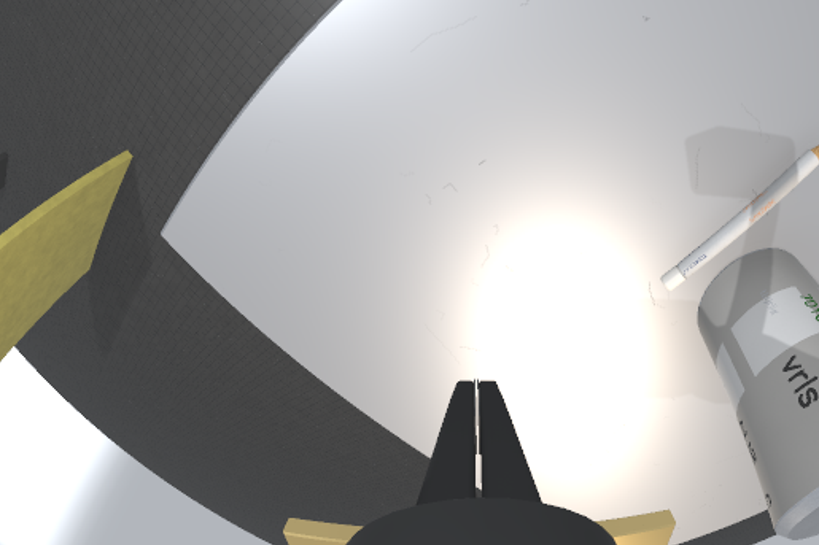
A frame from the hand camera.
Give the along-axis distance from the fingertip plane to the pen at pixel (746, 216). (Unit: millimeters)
It's 10 mm.
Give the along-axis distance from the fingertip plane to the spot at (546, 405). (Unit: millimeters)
It's 69 mm.
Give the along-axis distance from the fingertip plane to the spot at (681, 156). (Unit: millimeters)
It's 12 mm.
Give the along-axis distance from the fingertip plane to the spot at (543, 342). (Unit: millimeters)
It's 51 mm.
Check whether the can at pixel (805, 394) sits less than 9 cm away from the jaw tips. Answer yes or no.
no
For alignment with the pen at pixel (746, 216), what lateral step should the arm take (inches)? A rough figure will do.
Probably 5 in right.
